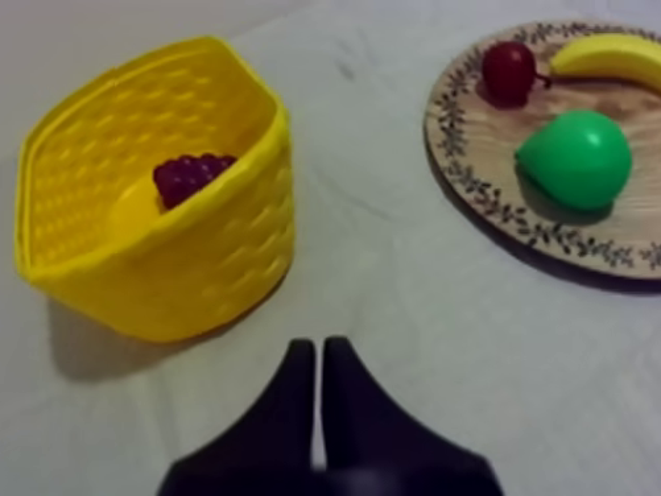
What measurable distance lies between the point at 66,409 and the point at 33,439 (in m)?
0.038

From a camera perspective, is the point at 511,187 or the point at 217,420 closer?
the point at 217,420

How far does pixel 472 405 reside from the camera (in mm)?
266

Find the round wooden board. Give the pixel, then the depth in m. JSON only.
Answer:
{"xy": [653, 158], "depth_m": 0.337}

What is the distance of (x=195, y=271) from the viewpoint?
282 mm

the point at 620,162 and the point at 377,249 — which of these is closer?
the point at 620,162

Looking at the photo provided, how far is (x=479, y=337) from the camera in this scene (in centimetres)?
29.1

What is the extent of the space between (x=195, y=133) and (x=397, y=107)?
188 millimetres

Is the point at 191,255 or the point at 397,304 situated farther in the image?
the point at 397,304

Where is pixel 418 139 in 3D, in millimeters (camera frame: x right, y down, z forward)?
(73, -90, 411)

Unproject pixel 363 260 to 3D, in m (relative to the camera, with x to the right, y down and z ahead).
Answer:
(0.022, 0.009, 0.348)

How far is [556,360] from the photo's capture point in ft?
0.881

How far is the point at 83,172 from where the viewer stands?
1.371 ft

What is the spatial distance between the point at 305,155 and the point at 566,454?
31.1 centimetres

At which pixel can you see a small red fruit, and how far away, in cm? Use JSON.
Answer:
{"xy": [507, 69], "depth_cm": 38.6}

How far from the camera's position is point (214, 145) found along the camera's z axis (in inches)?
18.12

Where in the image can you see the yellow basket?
(145, 224)

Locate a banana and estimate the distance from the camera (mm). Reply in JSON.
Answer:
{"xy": [633, 62], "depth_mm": 373}

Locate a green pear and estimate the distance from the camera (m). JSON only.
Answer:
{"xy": [575, 158], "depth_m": 0.289}

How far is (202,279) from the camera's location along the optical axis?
0.951 feet

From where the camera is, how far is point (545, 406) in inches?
9.98

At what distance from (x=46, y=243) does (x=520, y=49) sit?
40.0cm
